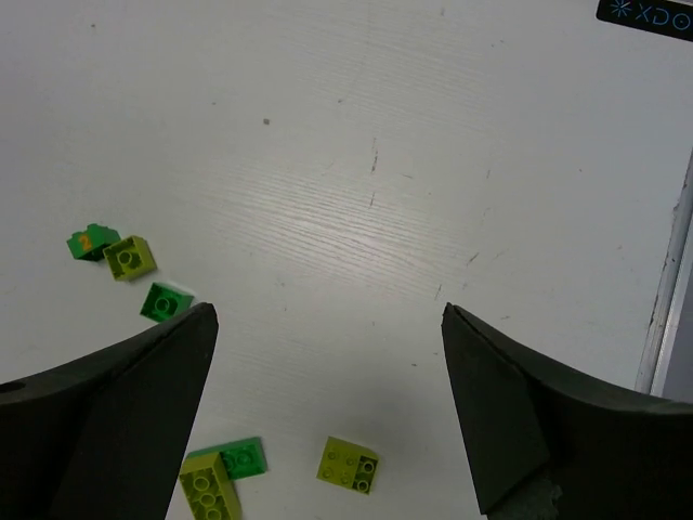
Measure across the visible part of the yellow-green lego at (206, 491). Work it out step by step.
True span ≈ 3.7 cm
Endpoints: (188, 499), (230, 482)
Span in pixels = sqrt((230 - 188)^2 + (499 - 482)^2) = 45 px
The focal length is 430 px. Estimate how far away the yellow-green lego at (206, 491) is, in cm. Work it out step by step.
Depth = focal length * true span / span in pixels = 430 * 3.7 / 45 = 35.4 cm
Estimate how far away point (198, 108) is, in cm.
41.1
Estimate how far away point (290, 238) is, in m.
0.396
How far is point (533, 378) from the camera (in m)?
0.084
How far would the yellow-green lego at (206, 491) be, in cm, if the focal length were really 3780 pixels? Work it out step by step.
Depth = focal length * true span / span in pixels = 3780 * 3.7 / 45 = 310.8 cm
